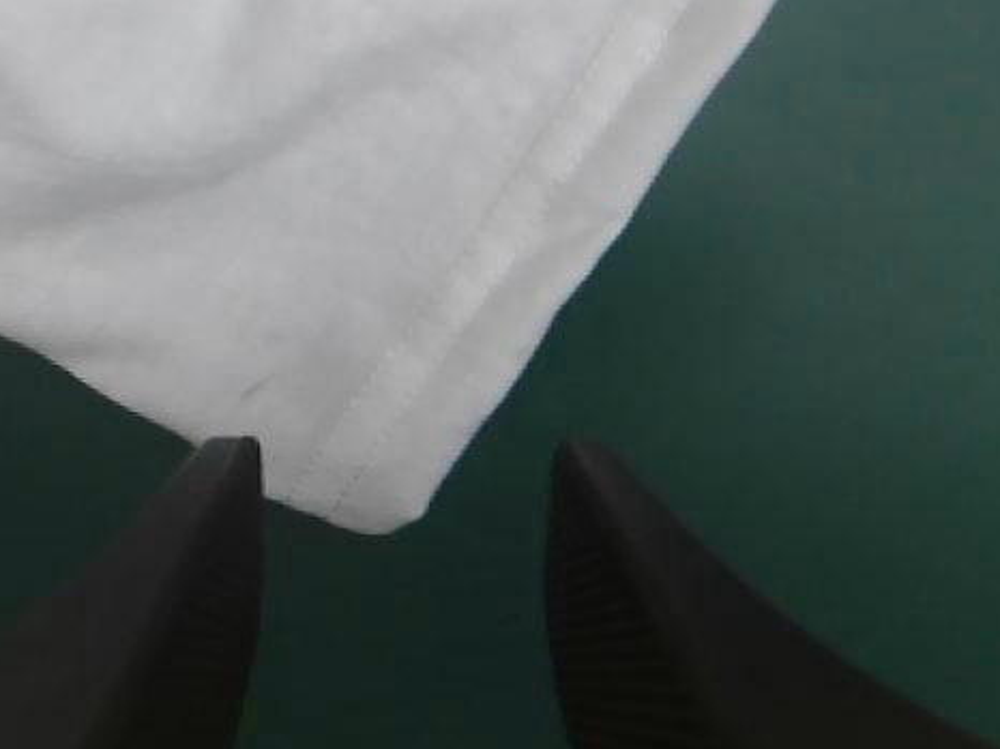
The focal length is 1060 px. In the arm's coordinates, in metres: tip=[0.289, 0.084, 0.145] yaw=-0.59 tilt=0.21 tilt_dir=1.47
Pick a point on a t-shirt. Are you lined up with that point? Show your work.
T-shirt: pixel (247, 95)
Spot straight below the gripper: (437, 361)
Offset right in the image ≈ -0.032 m
Offset up in the image ≈ 0.045 m
Image right, in the arm's axes = (cos(yaw), sin(yaw)) = (cos(-0.59), sin(-0.59)) = (0.831, -0.556)
Image up, in the arm's axes = (-sin(yaw), cos(yaw)) = (0.556, 0.831)
Move = offset right × image right + offset up × image up = -0.032 × (0.831, -0.556) + 0.045 × (0.556, 0.831) = (-0.002, 0.055) m
Goal = tip + move = (0.289, 0.084) + (-0.002, 0.055) = (0.287, 0.139) m
Distance to move = √((-0.002)² + 0.055²) = 0.055 m
Lined up (within 0.02 m)? 0.055 ≥ 0.02, so no
